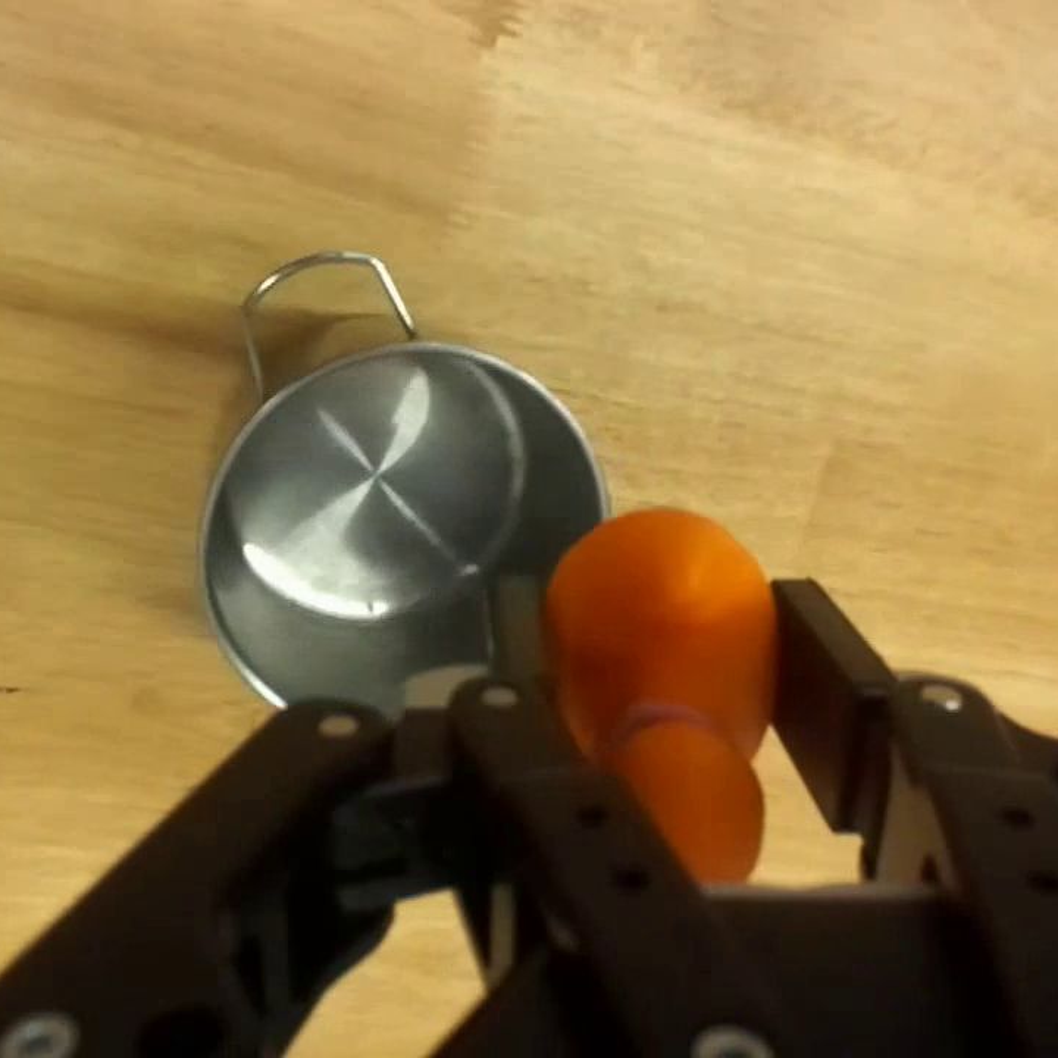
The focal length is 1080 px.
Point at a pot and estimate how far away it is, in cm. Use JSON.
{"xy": [379, 506], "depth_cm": 29.0}
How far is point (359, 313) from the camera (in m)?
0.287
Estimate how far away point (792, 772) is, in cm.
36.9
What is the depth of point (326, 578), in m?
0.292
